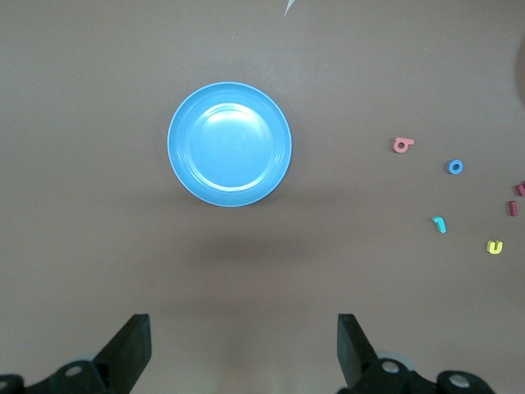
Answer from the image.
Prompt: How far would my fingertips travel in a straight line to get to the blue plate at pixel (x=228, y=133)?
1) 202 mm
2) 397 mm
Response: 2) 397 mm

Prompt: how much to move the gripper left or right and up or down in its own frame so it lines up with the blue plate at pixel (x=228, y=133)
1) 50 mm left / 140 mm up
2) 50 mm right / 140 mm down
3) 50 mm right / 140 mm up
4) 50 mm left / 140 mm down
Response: 1) 50 mm left / 140 mm up

